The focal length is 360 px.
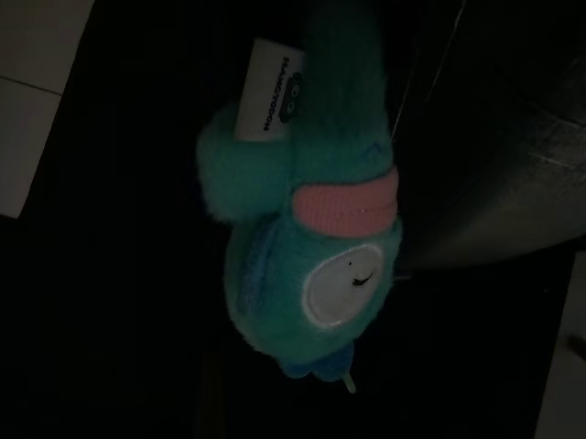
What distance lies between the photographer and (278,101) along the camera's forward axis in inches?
2.81

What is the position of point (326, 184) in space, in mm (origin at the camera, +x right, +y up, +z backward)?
(7, 9, -83)

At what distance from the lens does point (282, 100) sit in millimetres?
72

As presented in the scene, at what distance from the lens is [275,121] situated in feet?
0.245

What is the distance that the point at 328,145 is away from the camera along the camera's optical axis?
8.1 centimetres

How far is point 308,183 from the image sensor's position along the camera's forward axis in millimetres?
81

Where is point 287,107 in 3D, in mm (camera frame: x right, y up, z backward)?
(-1, 24, -75)

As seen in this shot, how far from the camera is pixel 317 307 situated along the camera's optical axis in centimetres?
9.3

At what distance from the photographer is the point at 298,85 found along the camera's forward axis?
0.244 ft

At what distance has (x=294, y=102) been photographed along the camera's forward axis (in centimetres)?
7.6

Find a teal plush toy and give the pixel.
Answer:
(307,230)
